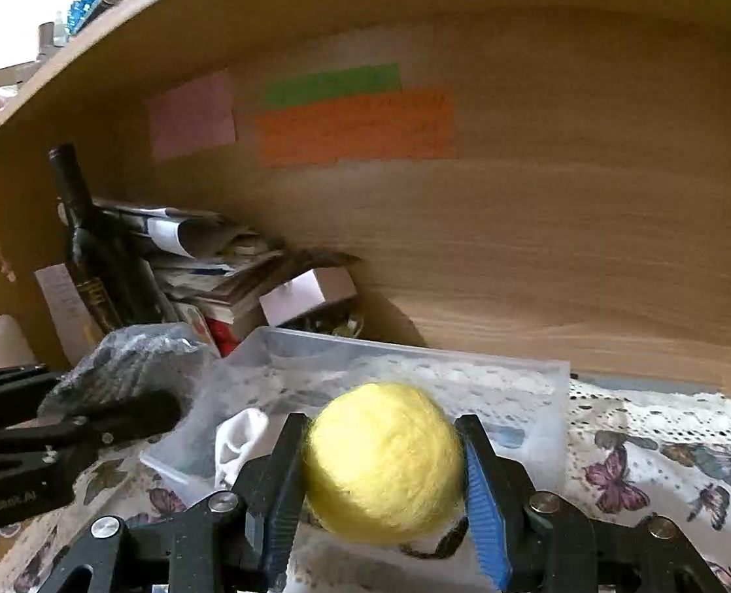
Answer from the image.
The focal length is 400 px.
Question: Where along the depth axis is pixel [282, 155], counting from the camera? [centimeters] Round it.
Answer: It's 40 centimeters away.

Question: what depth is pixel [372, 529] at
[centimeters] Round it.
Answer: Close to 10 centimeters.

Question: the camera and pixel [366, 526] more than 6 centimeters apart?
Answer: yep

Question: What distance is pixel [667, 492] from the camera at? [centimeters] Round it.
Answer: Around 20 centimeters.

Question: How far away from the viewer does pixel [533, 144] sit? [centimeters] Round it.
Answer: Its depth is about 30 centimeters.

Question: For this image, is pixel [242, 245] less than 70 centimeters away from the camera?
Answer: yep

